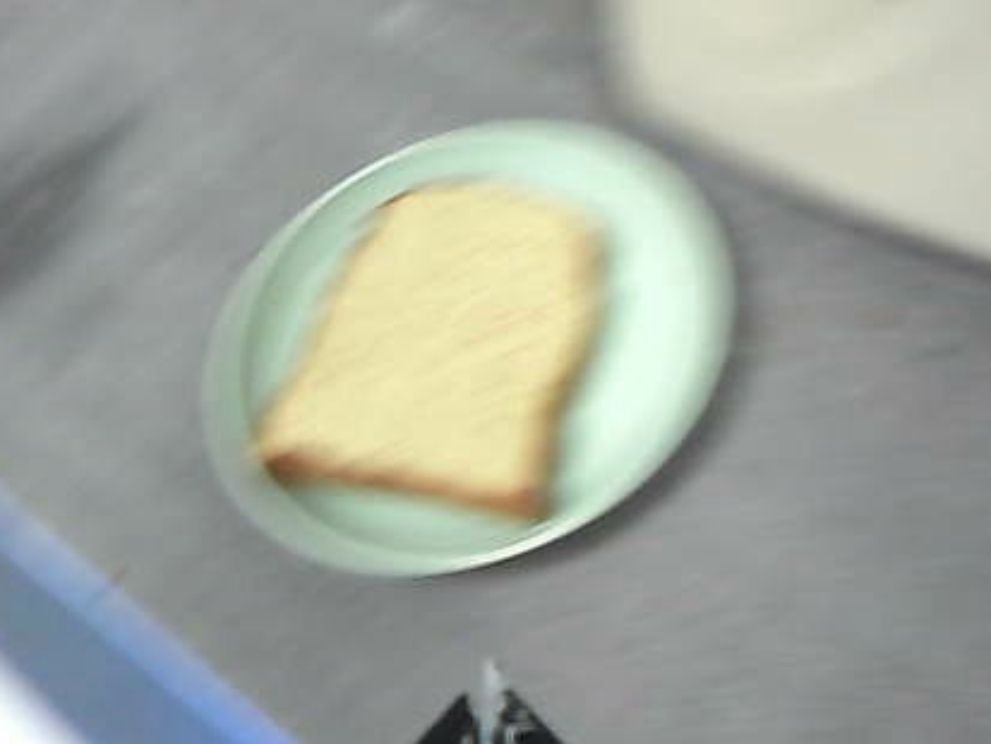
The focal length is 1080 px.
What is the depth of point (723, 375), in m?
0.416
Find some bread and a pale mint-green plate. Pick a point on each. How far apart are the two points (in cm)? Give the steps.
Bread: at (452, 337), depth ≈ 42.5 cm
Pale mint-green plate: at (644, 390), depth ≈ 41.8 cm
Difference across the image ≈ 7.8 cm
Depth difference = 42.5 - 41.8 = 0.7 cm
Straight-line distance = √(difference across the image² + depth difference²) = √(7.8² + 0.7²) = 7.8 cm
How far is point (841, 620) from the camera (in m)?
0.367
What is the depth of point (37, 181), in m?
0.550
